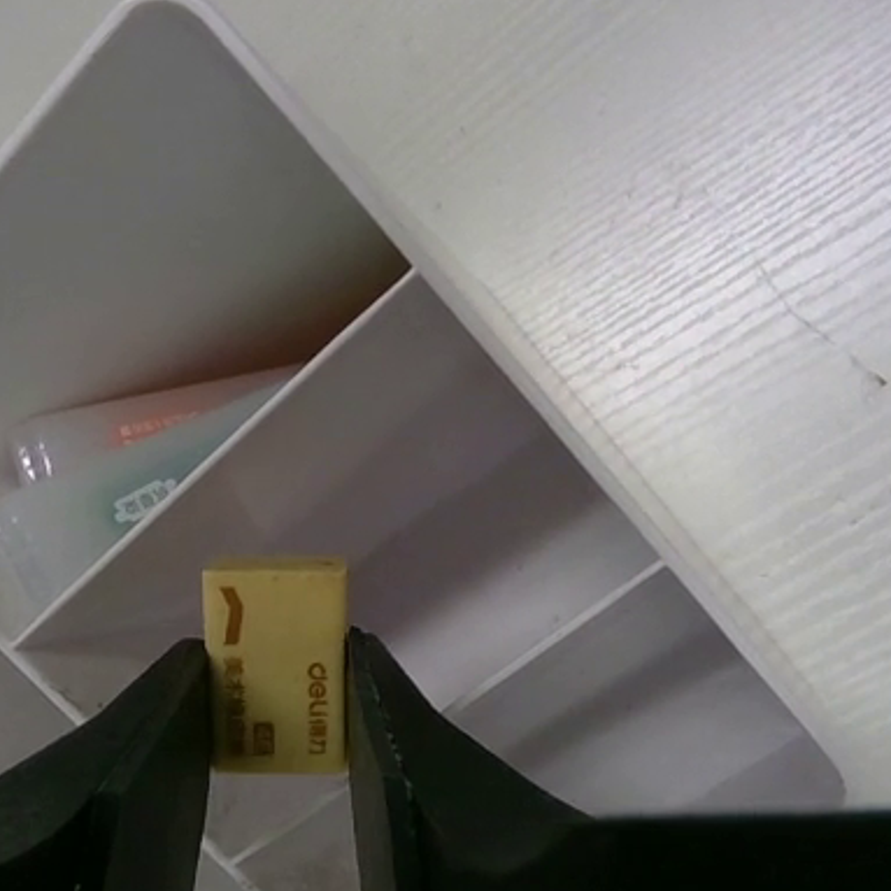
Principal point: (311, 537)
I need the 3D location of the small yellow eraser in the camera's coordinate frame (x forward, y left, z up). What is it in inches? (5.2, 0.2, -0.4)
